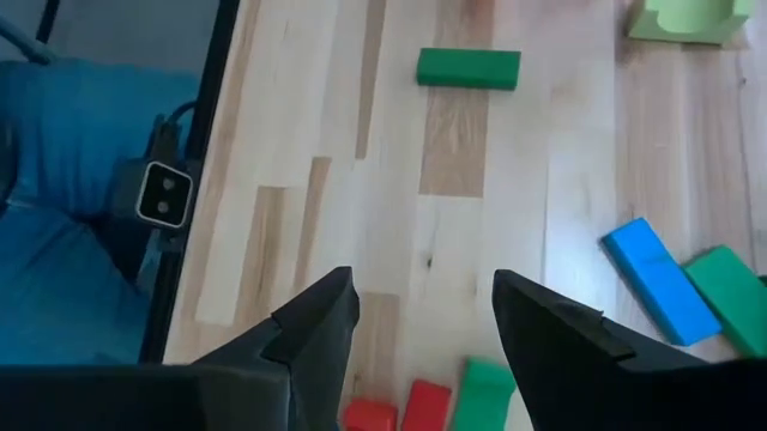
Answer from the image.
Compared with the jaws, the blue block at column 653, row 278 is further to the right in the image.
Measured along the camera's axes, the move that sends the blue block at column 653, row 278 to where the green bar at column 469, row 68 is comes to 9.9 cm to the left, 14.6 cm up and 5.5 cm forward.
